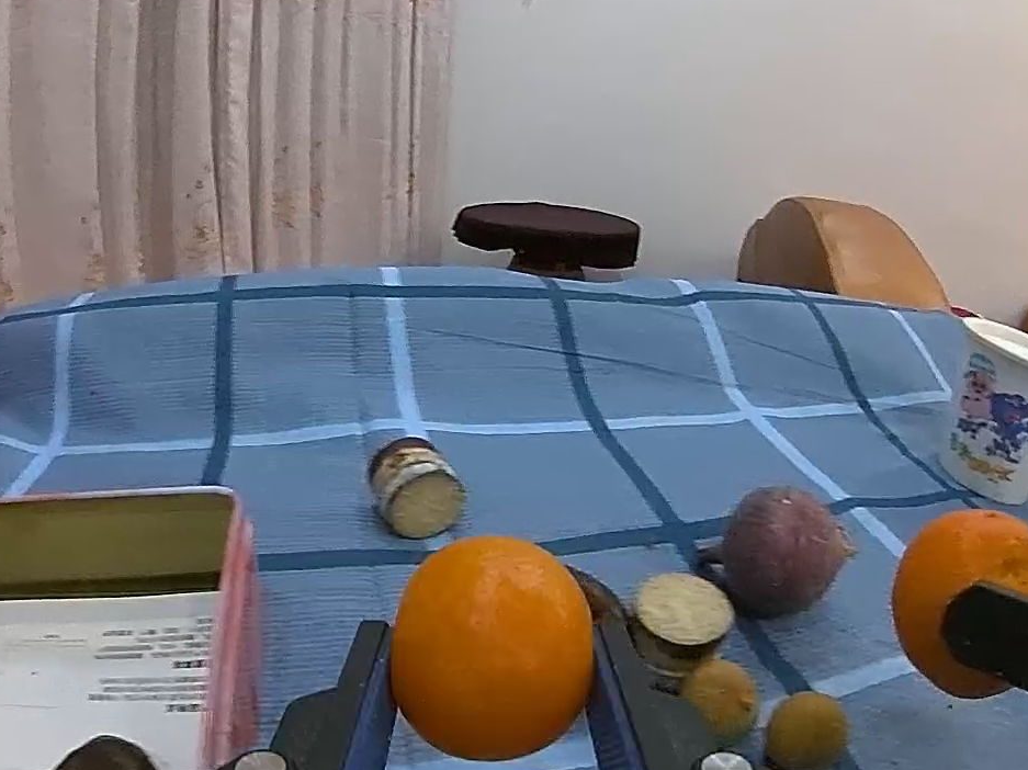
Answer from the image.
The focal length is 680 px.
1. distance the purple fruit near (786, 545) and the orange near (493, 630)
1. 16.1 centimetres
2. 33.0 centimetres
1.
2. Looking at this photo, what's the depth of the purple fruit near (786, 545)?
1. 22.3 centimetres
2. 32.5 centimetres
1.
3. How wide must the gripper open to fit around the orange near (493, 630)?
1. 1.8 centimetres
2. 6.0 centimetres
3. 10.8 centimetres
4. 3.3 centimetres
4.
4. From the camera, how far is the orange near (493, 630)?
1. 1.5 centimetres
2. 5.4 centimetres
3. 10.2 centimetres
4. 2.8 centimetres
3.
